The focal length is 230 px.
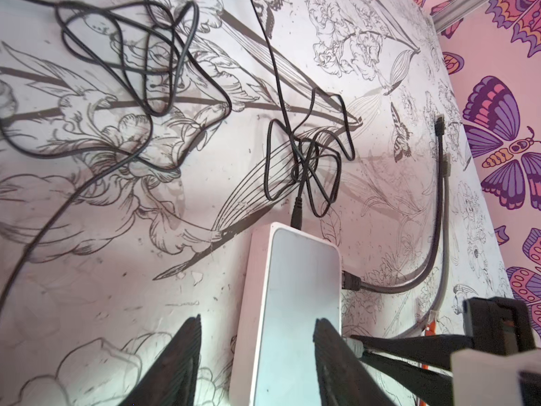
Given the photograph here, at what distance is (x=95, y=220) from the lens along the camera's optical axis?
0.11 meters

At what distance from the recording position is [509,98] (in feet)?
1.82

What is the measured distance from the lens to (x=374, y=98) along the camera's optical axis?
32.3 cm

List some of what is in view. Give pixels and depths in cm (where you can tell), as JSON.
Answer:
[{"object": "switch", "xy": [297, 283], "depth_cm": 15.4}, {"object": "power cord", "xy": [296, 211]}]

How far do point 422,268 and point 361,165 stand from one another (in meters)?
0.16

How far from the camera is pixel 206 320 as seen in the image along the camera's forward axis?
5.41 inches

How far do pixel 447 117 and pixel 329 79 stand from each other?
1.324 feet

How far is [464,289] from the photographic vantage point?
393 mm

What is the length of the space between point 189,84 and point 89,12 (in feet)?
0.20

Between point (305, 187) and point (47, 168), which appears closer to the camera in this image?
point (47, 168)

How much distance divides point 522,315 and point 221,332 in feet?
0.61

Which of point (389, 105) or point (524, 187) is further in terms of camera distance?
point (524, 187)

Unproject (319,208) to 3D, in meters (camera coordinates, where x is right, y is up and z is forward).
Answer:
(0.043, -0.004, 0.214)

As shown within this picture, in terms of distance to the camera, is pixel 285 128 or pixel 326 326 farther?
pixel 285 128

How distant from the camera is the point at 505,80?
55.6 centimetres

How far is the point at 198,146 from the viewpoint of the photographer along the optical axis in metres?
0.15

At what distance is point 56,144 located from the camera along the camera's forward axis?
0.349ft

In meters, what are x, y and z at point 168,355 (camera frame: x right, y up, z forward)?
(-0.032, -0.044, 0.072)
